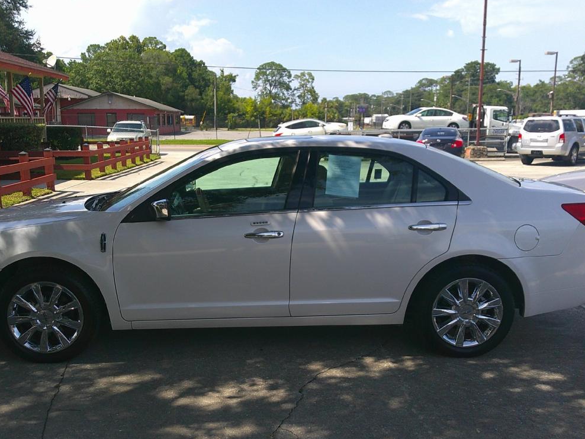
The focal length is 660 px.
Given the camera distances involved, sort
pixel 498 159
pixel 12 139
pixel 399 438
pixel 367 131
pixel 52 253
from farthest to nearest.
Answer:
pixel 367 131 > pixel 498 159 > pixel 12 139 > pixel 52 253 > pixel 399 438

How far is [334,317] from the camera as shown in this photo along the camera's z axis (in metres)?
4.93

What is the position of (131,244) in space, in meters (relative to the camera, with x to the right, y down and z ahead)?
(-1.16, 0.18, 4.76)

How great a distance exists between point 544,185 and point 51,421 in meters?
4.22

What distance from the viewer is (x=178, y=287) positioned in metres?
4.80

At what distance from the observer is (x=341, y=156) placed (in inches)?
200

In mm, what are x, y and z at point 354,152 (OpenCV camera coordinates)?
(472, -504, 5072)

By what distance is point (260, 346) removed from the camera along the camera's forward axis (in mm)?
5328

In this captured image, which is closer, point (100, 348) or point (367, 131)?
point (100, 348)

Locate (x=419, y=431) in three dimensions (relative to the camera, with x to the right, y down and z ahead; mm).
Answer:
(752, 1255, 3895)

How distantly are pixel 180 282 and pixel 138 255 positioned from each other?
359 mm

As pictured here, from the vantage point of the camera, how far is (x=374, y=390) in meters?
4.47

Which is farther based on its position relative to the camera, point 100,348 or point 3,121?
point 3,121

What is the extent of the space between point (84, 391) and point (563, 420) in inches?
122

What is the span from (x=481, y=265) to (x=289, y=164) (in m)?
1.62

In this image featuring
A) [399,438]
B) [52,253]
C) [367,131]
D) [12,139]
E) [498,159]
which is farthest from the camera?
[367,131]

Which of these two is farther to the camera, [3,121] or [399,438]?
[3,121]

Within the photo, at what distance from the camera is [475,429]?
3922mm

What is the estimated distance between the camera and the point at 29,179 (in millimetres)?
14830

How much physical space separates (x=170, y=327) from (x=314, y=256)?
3.92 ft

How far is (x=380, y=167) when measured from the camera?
199 inches

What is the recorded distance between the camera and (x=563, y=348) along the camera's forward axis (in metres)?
5.35

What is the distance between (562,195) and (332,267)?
1.95m
